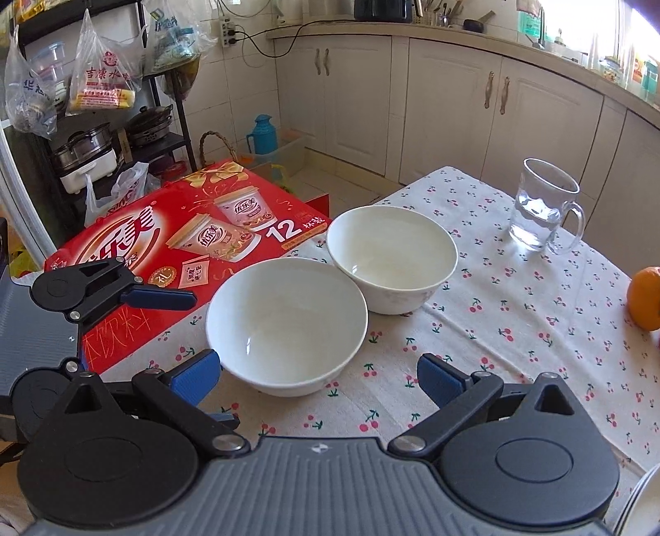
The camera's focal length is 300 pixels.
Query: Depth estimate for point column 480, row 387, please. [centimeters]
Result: around 8.2cm
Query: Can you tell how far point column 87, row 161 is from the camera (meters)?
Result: around 0.775m
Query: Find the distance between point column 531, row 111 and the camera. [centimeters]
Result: around 71.5cm
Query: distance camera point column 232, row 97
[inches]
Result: around 54.1in
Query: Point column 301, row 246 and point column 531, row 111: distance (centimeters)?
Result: around 96.8cm
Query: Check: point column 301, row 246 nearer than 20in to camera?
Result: yep
